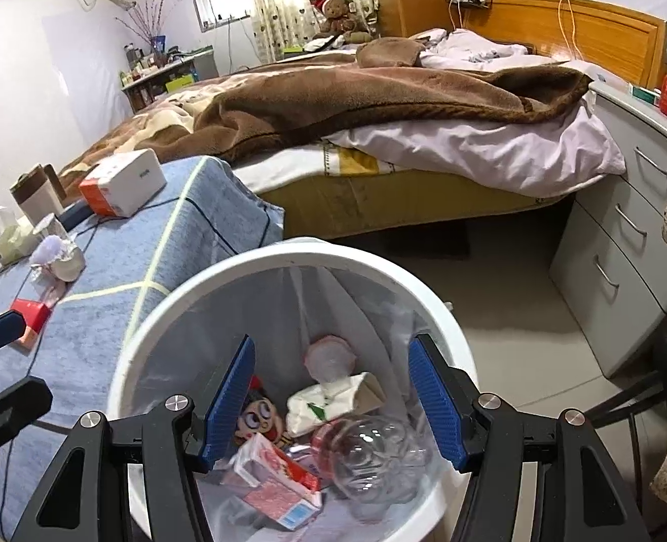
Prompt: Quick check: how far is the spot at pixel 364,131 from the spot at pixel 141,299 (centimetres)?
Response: 50

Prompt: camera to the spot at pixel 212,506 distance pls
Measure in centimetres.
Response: 17

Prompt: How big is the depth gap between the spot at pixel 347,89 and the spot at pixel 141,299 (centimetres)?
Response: 31

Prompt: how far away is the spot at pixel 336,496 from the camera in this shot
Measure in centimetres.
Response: 21

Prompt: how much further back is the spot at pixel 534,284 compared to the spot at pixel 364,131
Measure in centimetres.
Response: 19

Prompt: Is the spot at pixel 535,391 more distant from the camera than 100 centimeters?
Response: no

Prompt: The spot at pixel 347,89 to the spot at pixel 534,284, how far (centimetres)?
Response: 71

